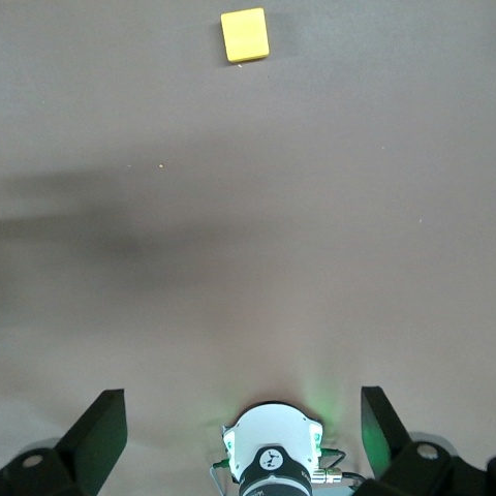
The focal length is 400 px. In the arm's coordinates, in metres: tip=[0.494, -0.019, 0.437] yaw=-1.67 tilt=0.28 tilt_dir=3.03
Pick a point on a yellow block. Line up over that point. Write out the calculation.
Yellow block: pixel (243, 26)
Where the gripper would land: (259, 173)
Error right in the picture ≈ -0.015 m
Error up in the picture ≈ 0.181 m
Picture right, in the arm's axes = (cos(yaw), sin(yaw)) = (cos(-1.67), sin(-1.67)) = (-0.099, -0.995)
Picture up, in the arm's axes = (-sin(yaw), cos(yaw)) = (0.995, -0.099)
Move = error right × picture right + error up × picture up = -0.015 × (-0.099, -0.995) + 0.181 × (0.995, -0.099) = (0.182, -0.003) m
New position = tip + move = (0.494, -0.019) + (0.182, -0.003) = (0.676, -0.022) m
Length of the move = √(0.182² + (-0.003)²) = 0.182 m
Lined up already (within 0.02 m)? 0.182 ≥ 0.02, so no
